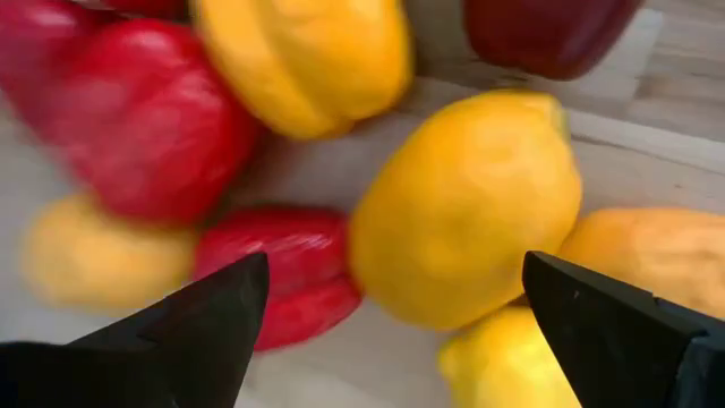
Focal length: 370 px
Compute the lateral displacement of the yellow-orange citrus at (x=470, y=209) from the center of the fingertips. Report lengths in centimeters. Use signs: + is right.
2
